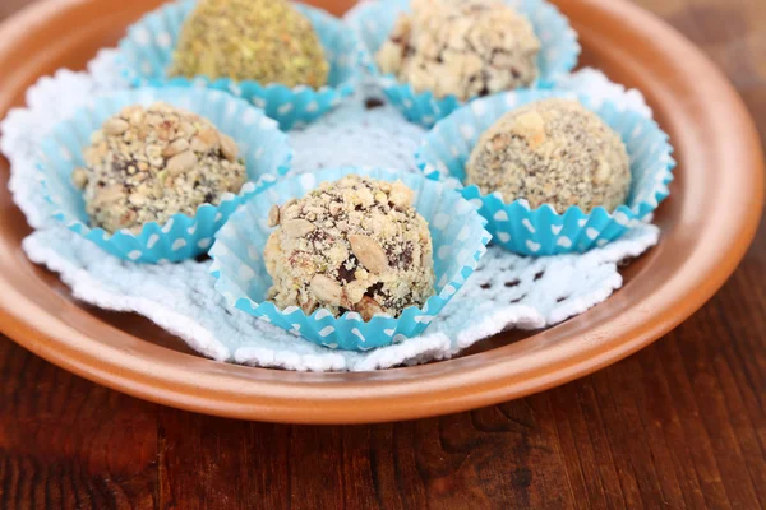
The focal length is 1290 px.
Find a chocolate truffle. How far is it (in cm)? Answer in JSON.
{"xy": [350, 250], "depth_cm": 26.7}
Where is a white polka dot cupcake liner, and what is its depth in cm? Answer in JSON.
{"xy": [349, 328], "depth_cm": 26.7}
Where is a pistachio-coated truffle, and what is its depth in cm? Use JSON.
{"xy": [553, 158], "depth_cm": 29.4}
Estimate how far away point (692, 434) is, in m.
0.271
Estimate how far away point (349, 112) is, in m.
0.350
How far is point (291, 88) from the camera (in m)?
0.334
